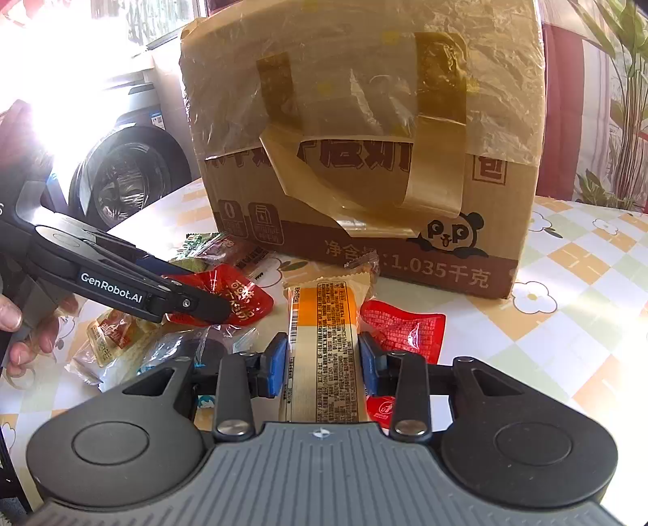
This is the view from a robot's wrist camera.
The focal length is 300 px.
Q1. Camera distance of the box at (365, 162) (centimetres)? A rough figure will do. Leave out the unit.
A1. 19

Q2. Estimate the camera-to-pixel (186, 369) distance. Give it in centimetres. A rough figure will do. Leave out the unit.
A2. 8

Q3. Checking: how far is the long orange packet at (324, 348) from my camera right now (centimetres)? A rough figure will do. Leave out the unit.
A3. 13

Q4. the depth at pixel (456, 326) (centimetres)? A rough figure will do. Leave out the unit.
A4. 18

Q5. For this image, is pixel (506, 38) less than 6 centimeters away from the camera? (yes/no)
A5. no

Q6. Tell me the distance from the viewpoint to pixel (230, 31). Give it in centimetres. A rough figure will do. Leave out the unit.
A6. 17

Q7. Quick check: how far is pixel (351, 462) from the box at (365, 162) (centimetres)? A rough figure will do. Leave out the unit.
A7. 17

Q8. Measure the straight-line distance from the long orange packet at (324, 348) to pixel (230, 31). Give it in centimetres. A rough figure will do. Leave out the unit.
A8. 23

